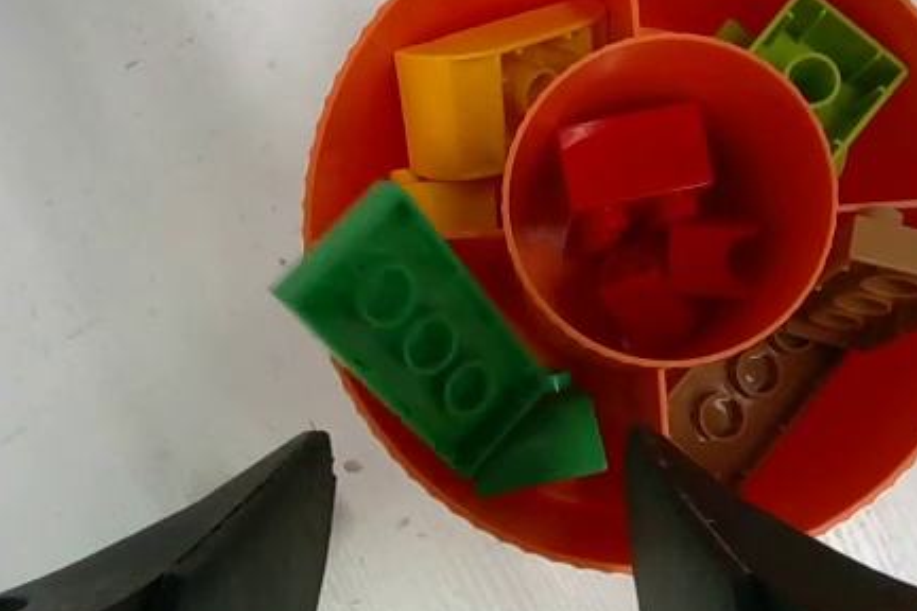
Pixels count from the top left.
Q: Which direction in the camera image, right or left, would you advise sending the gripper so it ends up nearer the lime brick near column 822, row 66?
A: Right.
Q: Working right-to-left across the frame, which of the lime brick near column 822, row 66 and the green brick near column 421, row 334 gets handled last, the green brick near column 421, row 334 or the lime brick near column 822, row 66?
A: The green brick.
